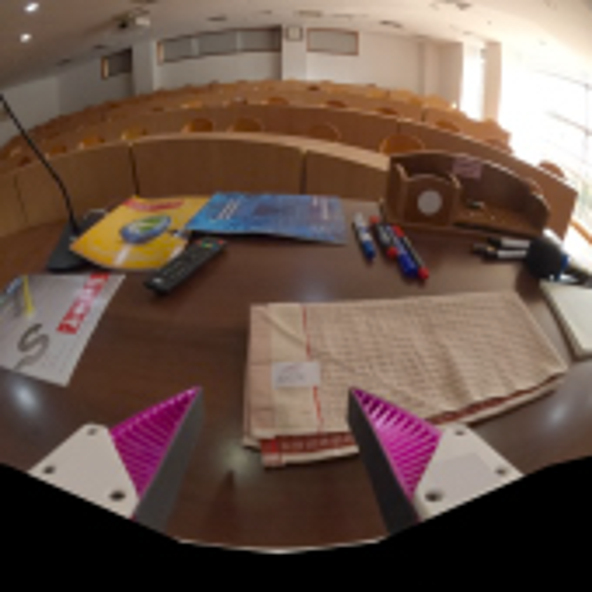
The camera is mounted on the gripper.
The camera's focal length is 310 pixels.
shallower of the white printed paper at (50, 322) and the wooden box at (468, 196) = the white printed paper
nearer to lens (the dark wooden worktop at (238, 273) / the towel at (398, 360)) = the towel
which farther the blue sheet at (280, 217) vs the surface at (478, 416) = the blue sheet at (280, 217)
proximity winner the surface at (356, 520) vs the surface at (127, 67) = the surface at (356, 520)
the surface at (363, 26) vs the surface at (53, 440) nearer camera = the surface at (53, 440)
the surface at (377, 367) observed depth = 291 millimeters
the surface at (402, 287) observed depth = 414 millimeters
